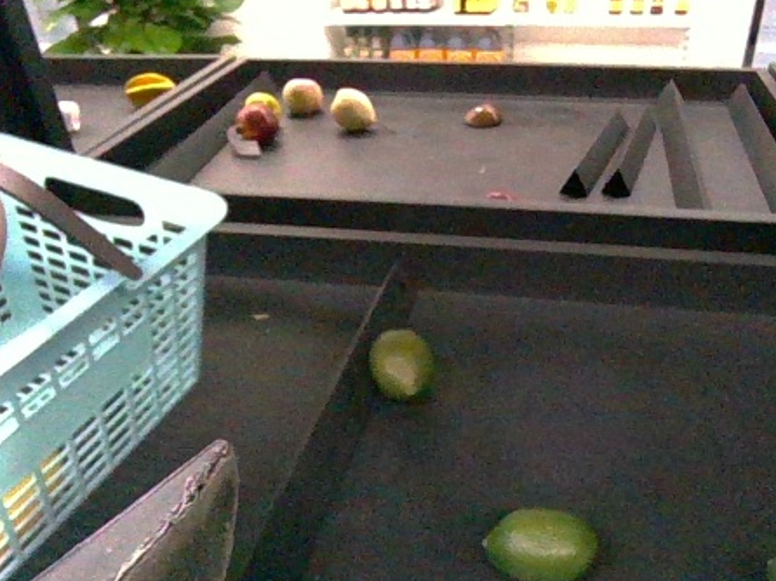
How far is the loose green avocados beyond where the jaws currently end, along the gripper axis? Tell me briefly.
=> Estimated 28.8 cm.
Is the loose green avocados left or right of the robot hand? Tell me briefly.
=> right
